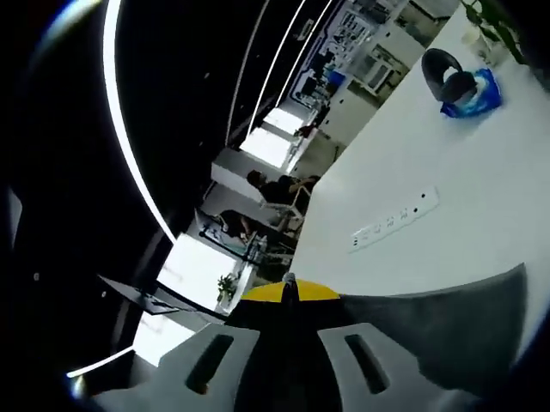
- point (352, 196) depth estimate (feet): 2.0
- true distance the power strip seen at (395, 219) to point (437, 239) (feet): 0.4
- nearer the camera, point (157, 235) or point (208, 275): point (157, 235)
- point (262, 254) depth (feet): 7.3
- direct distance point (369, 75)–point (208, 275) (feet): 16.8
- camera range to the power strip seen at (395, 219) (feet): 1.1
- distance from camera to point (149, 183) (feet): 8.0
